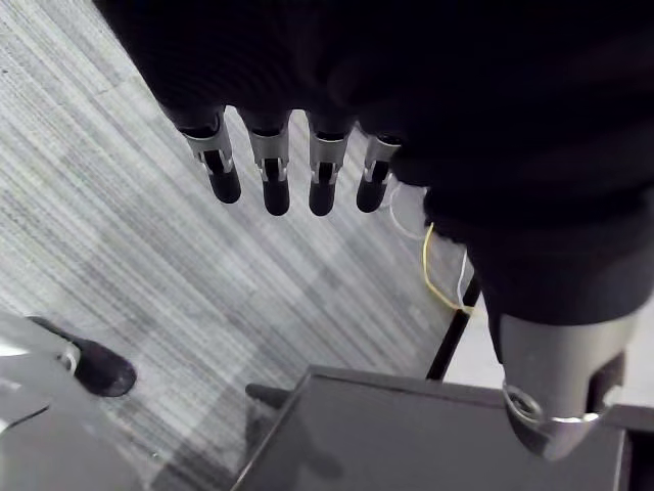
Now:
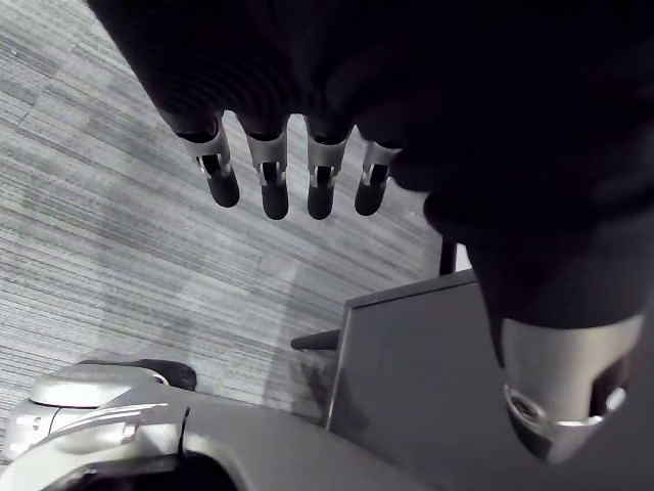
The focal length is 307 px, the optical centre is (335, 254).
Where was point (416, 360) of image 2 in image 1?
[351, 464]
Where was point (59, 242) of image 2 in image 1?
[78, 204]
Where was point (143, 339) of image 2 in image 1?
[104, 321]
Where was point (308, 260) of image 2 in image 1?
[298, 312]
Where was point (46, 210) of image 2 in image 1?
[83, 172]
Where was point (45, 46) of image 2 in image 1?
hidden
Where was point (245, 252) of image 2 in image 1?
[241, 279]
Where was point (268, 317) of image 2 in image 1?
[235, 351]
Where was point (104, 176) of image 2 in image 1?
[149, 164]
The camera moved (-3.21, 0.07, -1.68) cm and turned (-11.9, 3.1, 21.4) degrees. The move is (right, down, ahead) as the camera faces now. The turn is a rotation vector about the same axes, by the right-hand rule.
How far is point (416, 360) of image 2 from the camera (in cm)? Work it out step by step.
Match in image 1: (351, 464)
Lens distortion: small
Without the rotation = (351, 464) rotated by (11.9, -3.1, -21.4) degrees = (390, 367)
Disparity in x = 390 − 416 = -26 px
Pixels from centre = 390 − 335 = 55 px
Depth = (focal length × move right − pixels from centre × move ahead) ÷ disparity = (307 × (-3.21) − 55 × (-1.68)) ÷ (-26) = (-985.47 − (-92.4)) ÷ (-26) = -893.07 ÷ (-26) = 34.3 cm
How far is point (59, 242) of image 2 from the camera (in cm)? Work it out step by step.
Match in image 1: (78, 204)
Lens distortion: small
Without the rotation = (78, 204) rotated by (11.9, -3.1, -21.4) degrees = (29, 243)
Disparity in x = 29 − 59 = -30 px
Pixels from centre = 29 − 335 = -306 px
Depth = (focal length × move right − pixels from centre × move ahead) ÷ disparity = (307 × (-3.21) − (-306) × (-1.68)) ÷ (-30) = (-985.47 − 514.08) ÷ (-30) = -1499.55 ÷ (-30) = 50.0 cm
